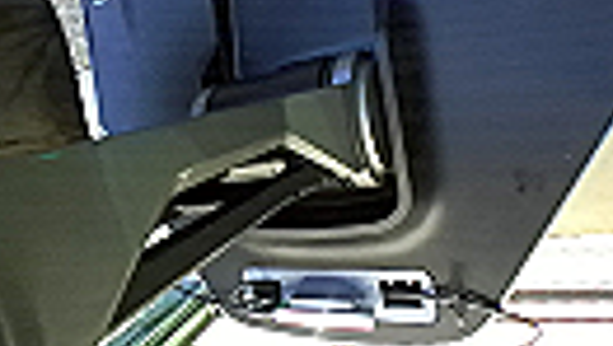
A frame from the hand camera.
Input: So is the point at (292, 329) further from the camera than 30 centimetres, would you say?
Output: Yes
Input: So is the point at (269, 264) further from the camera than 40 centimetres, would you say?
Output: Yes
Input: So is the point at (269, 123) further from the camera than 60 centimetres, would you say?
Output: No
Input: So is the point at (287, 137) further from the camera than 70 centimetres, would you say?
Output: No
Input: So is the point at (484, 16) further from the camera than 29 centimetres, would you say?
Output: Yes
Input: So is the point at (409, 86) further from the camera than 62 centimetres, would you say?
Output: No
